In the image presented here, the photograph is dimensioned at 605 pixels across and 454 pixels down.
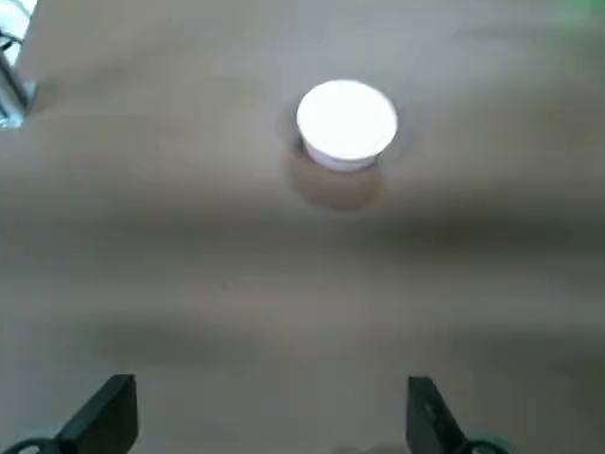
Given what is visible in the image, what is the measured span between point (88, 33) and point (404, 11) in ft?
1.564

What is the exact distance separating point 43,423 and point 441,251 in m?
0.451

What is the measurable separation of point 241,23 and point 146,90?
184mm

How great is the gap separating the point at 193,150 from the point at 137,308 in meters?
0.209

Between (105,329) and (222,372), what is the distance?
0.424ft

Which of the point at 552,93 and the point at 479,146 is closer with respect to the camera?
the point at 479,146

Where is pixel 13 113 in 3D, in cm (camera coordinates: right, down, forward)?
(-35.2, -13.9, 55.8)

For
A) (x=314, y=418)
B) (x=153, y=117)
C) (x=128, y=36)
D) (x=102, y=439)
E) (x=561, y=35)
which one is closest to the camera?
(x=102, y=439)

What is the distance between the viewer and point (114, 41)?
2.136 ft

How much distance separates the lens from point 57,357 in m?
0.453

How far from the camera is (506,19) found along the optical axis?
0.742 metres

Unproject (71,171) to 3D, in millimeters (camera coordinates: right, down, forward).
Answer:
(-276, -66, 549)

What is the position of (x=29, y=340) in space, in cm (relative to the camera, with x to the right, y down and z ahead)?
(-27.5, 11.4, 45.7)

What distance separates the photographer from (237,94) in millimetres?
625

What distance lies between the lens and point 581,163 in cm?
62.1

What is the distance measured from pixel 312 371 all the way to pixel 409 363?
0.103 meters

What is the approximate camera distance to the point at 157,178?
1.819 ft

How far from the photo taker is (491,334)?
1.644ft

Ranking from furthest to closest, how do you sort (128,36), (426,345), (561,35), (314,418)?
(561,35) > (128,36) > (426,345) > (314,418)

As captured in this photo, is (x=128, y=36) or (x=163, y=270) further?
(x=128, y=36)

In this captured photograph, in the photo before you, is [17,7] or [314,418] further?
[17,7]

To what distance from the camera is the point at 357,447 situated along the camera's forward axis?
43.8 cm

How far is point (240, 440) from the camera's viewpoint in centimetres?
43.3
